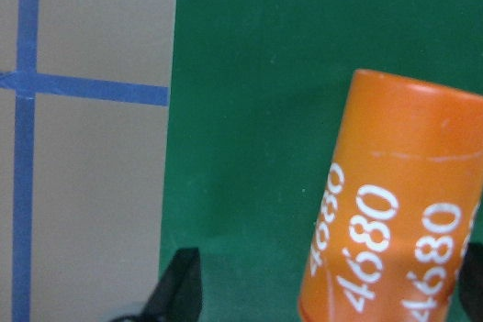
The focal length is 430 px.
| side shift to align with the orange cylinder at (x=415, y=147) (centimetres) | 2.1 to the right |
